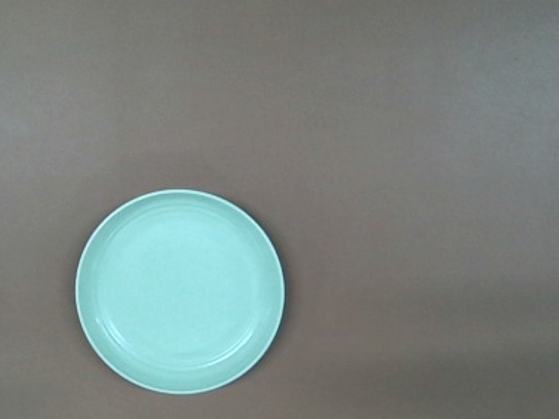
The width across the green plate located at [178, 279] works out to 20cm.
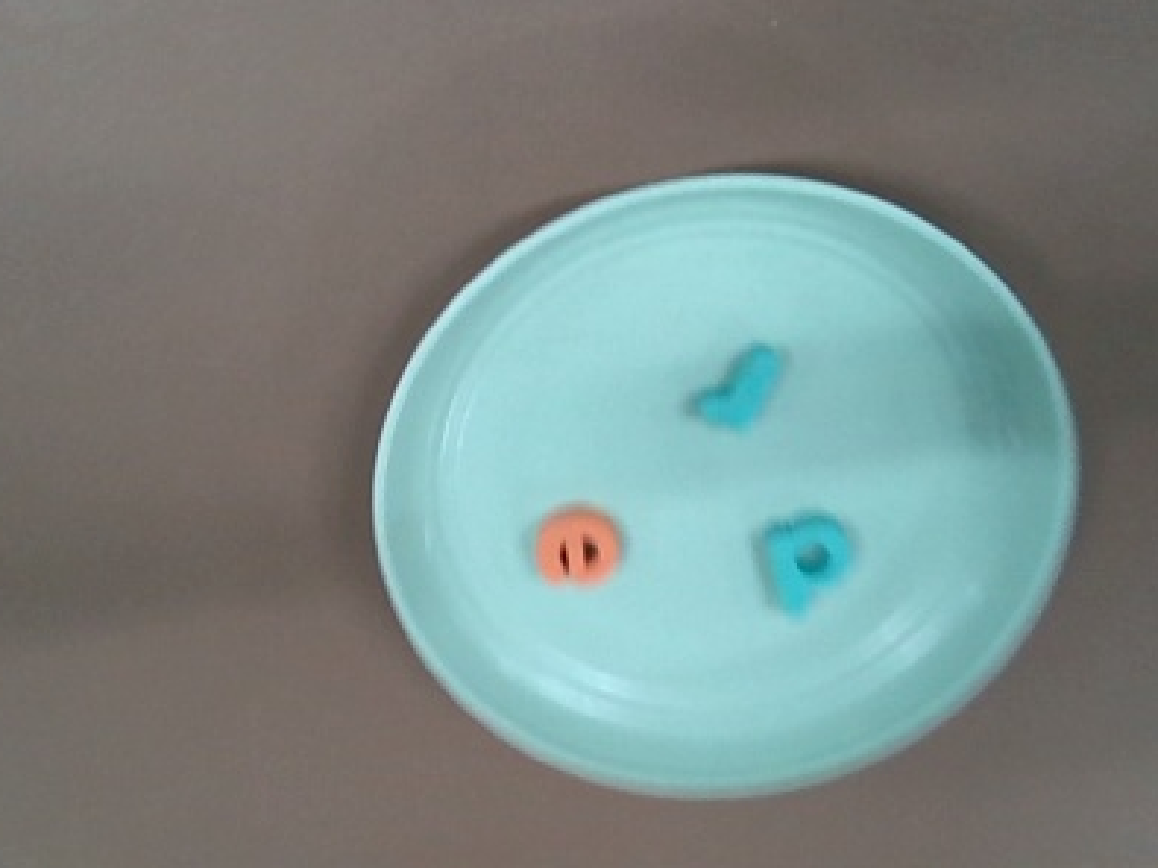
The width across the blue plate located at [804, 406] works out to 20cm.
